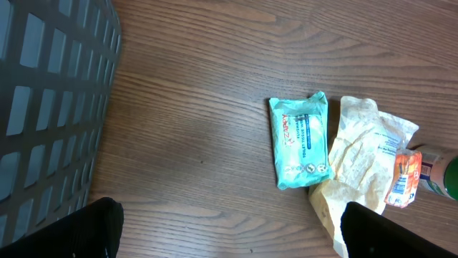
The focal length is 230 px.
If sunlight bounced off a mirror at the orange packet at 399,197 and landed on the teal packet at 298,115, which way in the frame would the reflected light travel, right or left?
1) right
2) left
2)
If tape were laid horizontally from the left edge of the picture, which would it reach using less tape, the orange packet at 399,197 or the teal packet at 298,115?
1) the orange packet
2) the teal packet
2)
